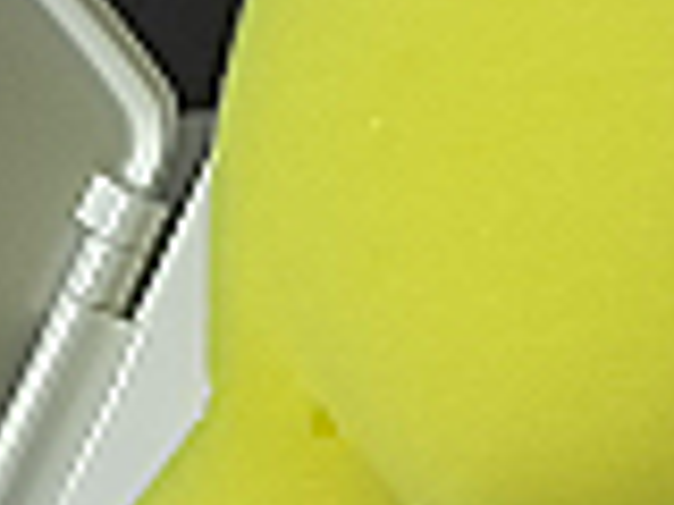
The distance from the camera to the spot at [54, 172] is 26 cm.
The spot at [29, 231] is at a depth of 26 cm.
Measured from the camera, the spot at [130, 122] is 26 cm away.
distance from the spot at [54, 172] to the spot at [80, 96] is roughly 3 cm
